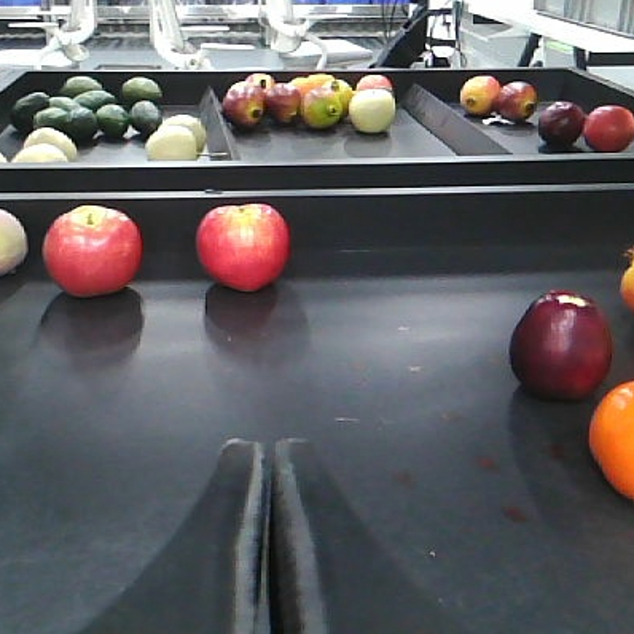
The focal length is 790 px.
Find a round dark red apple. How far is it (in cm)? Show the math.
Position in the image: (559, 351)
Endpoints: (553, 399), (569, 291)
Size in the image = √((569 − 553)² + (399 − 291)²) = 109 px
Real size ≈ 8.6 cm
Depth = focal length × real size ÷ size in the image = 790 × 8.6 ÷ 109 = 62.3 cm
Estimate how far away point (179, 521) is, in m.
0.509
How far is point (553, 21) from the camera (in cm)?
249.6
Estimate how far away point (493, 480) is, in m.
0.547
